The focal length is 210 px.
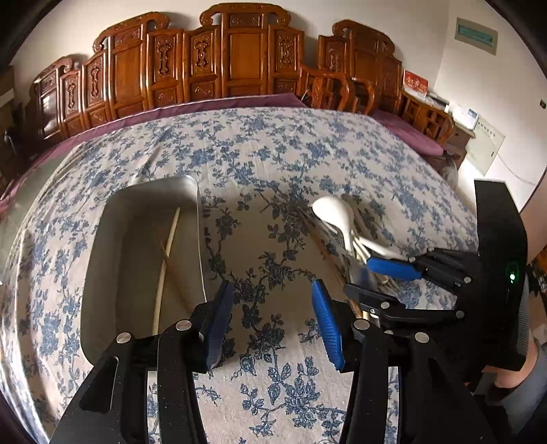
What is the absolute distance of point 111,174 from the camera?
0.316 meters

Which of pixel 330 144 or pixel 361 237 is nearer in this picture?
pixel 361 237

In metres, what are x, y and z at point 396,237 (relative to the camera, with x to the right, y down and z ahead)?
(0.177, 0.008, 0.266)

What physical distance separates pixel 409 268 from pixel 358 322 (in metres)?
0.127

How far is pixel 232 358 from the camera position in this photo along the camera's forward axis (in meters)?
0.159

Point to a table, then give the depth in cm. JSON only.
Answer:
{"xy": [274, 143], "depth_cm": 40.1}

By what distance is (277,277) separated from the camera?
21.6cm

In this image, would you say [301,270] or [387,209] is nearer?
[301,270]

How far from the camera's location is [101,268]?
0.161m

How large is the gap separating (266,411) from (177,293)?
0.466 ft

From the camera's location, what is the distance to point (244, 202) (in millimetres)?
283

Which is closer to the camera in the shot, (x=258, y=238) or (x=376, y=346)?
(x=376, y=346)

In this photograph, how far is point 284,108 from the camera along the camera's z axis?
0.570 metres

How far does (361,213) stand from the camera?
290 millimetres

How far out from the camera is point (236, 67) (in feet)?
2.940

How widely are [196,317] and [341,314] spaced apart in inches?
2.51

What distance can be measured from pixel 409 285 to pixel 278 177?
24.7 centimetres

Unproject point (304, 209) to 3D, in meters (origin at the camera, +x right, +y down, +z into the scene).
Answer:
(0.042, -0.031, 0.284)

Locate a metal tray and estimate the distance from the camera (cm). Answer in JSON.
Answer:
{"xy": [113, 246], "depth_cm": 19.4}
